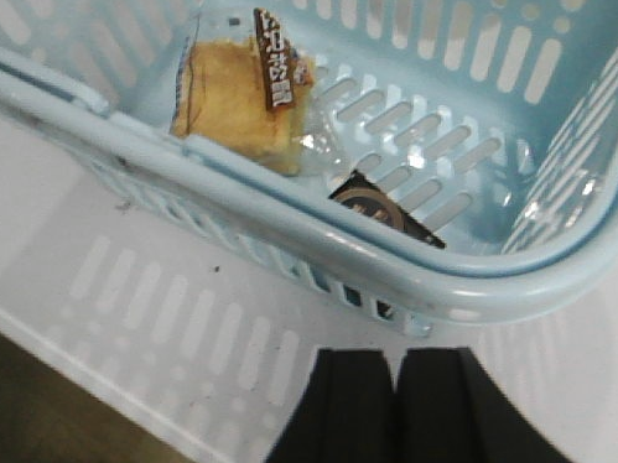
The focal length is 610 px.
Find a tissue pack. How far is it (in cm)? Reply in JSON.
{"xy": [384, 211], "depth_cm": 36.0}
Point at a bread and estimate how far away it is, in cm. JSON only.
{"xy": [247, 98], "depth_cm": 36.3}
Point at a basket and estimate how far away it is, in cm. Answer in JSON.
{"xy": [535, 276], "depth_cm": 17.8}
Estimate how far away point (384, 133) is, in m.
0.41
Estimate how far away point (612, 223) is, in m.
0.19
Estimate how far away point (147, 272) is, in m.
0.37
